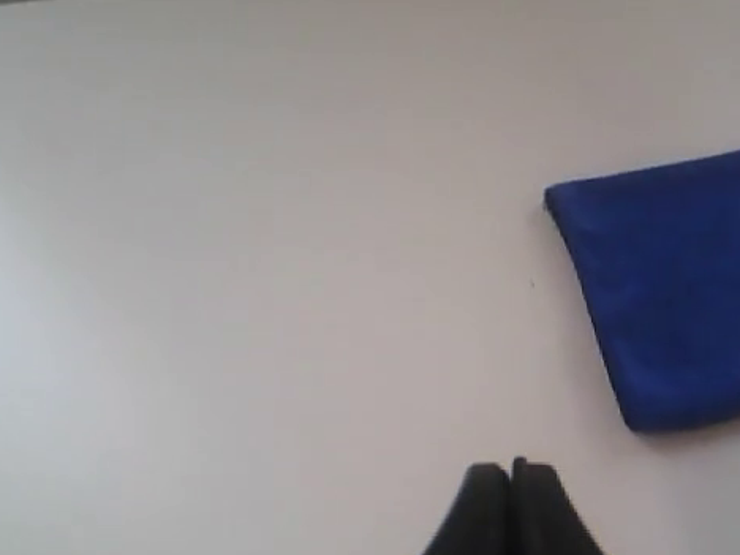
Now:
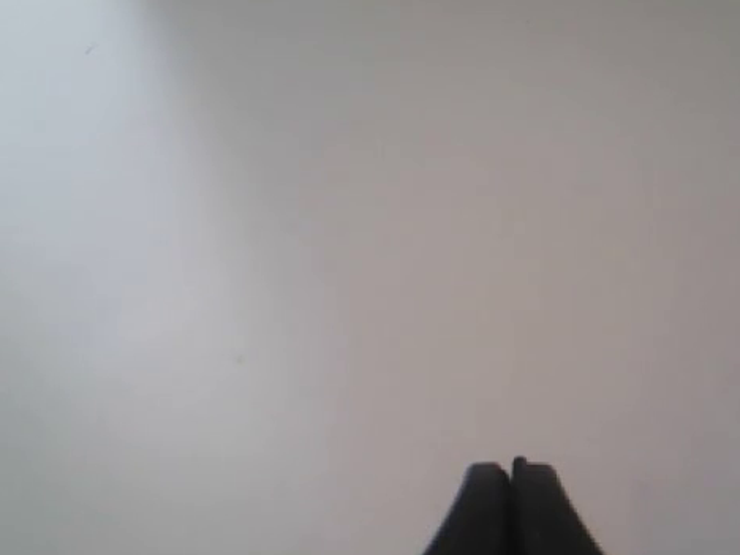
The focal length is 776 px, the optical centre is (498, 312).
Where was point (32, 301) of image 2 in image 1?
out of view
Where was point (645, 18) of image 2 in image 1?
[419, 200]
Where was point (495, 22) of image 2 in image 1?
[292, 223]
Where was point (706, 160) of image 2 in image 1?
[480, 363]
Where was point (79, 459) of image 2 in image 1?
out of view
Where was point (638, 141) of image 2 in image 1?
[427, 350]
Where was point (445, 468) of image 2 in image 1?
out of view
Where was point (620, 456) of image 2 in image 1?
out of view
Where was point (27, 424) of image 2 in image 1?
out of view
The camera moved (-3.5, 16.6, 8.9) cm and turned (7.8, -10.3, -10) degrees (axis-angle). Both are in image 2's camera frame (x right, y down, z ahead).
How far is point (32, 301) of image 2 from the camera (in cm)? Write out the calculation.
Match in image 1: out of view, so can't triangulate
Depth ≈ 30.0 cm
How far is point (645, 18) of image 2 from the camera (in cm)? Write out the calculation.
Match in image 1: (419, 200)
Lens distortion: small
Corrected for the turn = (419, 200) rotated by (-7.8, 10.3, 10) degrees = (570, 306)
Parallax in y = 306 − 18 = 288 px
Pixels from centre = 306 − 312 = -6 px
Depth = (focal length × move down − pixels from centre × move ahead) / parallax = (776 × 16.6 − (-6) × 8.9) / 288 = (12881.6 − (-53.4)) / 288 = 12935 / 288 = 44.9 cm
